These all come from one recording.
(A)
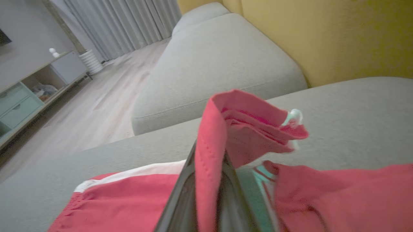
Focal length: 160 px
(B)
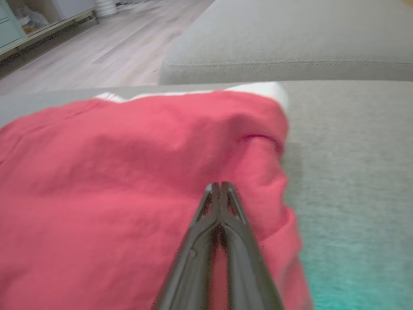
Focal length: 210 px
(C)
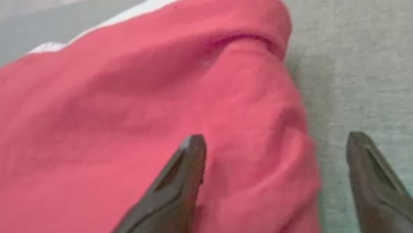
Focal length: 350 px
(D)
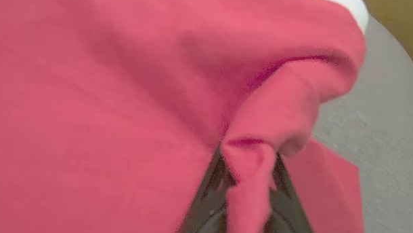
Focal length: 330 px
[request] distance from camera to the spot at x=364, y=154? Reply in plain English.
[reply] Roughly 264 millimetres from the viewpoint.
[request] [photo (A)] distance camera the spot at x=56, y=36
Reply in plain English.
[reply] The depth is 2421 millimetres.
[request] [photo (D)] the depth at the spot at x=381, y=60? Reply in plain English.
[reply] 347 millimetres or so.
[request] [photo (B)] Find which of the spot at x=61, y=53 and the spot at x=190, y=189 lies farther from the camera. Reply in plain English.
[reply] I'd go with the spot at x=61, y=53.
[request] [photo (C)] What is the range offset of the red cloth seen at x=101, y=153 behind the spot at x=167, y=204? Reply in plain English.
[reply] The gap is 45 millimetres.
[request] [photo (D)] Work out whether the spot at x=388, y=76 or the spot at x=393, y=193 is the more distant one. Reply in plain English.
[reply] The spot at x=388, y=76 lies farther out.
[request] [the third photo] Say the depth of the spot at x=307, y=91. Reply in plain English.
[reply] It's roughly 142 millimetres from the lens.
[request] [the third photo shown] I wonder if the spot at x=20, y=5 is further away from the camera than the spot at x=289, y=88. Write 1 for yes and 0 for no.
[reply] 1
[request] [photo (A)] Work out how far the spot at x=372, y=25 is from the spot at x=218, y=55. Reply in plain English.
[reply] Around 396 millimetres, point to point.
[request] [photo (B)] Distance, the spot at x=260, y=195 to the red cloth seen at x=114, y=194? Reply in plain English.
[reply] Roughly 72 millimetres.
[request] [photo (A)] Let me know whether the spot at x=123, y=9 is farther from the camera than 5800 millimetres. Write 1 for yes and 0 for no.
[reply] 0
